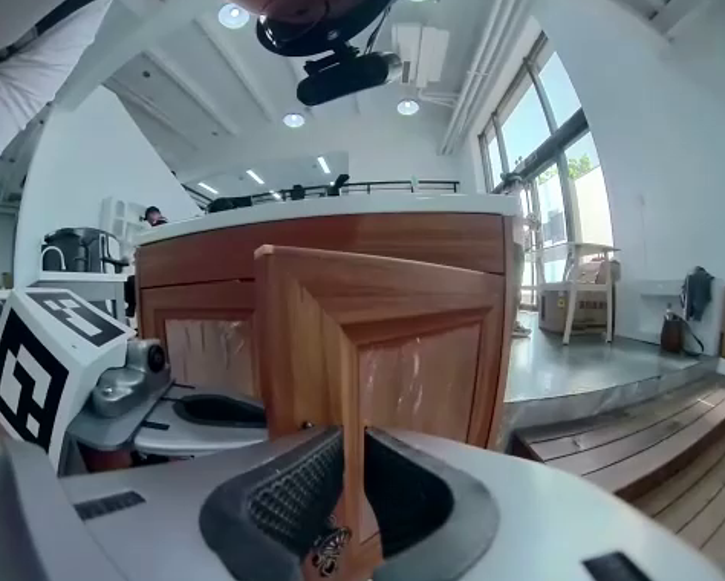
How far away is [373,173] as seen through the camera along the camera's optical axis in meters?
7.29

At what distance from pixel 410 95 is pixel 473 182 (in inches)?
132.49

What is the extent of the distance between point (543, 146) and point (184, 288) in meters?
5.32

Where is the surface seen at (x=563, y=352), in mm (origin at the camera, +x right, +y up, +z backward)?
(1442, -416, -1323)

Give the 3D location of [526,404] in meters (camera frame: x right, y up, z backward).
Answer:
(0.601, -0.401, -0.681)

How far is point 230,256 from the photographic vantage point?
31.3cm

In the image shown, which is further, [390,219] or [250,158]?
[250,158]

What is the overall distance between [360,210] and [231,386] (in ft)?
1.08

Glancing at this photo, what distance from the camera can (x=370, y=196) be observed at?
0.30m

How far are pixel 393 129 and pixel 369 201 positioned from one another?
8736 mm

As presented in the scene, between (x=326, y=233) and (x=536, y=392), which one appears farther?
(x=536, y=392)

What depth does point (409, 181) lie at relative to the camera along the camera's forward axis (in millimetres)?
7246

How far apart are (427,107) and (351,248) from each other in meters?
9.10

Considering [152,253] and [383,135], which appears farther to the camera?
[383,135]

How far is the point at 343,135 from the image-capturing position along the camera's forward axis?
23.583 feet

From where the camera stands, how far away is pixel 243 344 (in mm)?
317

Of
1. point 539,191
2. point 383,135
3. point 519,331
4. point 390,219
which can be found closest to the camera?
point 390,219

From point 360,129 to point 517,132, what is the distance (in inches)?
198.29

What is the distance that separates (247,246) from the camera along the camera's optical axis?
0.31 m

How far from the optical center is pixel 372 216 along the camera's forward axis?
300mm

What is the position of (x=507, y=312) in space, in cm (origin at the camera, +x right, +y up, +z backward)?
(19.1, -2.7, -27.8)

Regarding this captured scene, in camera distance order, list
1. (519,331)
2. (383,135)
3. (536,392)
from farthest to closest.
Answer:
1. (383,135)
2. (519,331)
3. (536,392)

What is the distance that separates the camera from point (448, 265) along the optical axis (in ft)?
0.95
